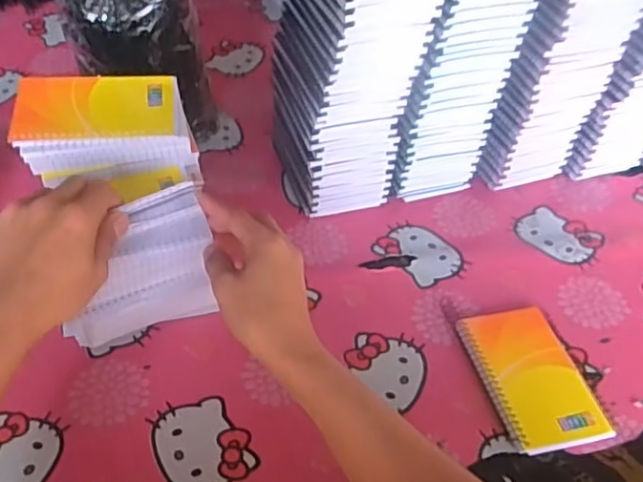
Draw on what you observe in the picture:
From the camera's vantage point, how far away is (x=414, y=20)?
57.2 centimetres

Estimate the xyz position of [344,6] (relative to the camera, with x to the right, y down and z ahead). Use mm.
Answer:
(16, -184, 533)

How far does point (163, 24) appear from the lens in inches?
24.21

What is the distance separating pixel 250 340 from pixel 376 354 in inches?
7.65

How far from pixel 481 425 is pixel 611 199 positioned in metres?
0.360

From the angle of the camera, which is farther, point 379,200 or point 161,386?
point 379,200

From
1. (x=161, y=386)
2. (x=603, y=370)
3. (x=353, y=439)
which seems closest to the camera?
(x=353, y=439)

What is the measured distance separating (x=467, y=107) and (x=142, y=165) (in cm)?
32.9

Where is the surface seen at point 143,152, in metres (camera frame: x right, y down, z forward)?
(-0.145, -0.072, 0.525)

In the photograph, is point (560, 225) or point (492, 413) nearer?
point (492, 413)

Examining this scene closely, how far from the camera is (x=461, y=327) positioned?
0.622 metres

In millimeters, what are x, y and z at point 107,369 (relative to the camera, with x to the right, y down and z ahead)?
(-188, 113, 551)

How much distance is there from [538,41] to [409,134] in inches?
5.45

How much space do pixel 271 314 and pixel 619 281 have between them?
421mm

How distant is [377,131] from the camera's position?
66.2 cm

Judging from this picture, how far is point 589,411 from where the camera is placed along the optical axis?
0.569m

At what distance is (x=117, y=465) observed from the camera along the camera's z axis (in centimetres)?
49.2

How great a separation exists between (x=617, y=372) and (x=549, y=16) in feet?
1.066

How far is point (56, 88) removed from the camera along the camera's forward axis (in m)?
0.547

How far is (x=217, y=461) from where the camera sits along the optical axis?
50.6 cm

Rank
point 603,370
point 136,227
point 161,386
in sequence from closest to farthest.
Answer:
1. point 136,227
2. point 161,386
3. point 603,370

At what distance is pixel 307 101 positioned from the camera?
631 mm
